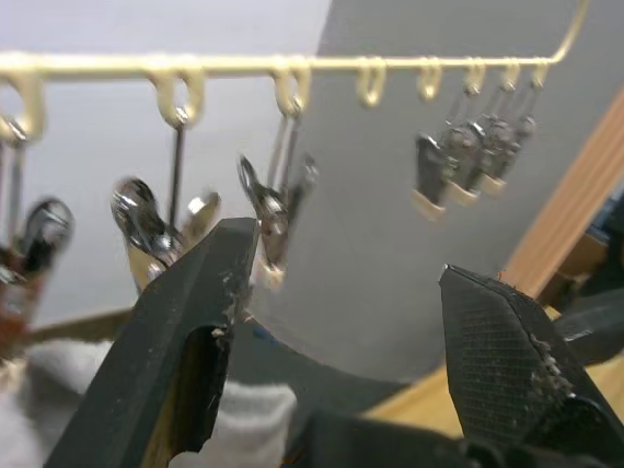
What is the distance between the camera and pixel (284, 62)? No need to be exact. About 153 mm from the camera.
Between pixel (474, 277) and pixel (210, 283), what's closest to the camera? pixel (210, 283)
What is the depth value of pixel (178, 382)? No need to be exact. It's 62 mm away.
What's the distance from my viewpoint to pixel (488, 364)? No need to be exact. Around 77 mm.
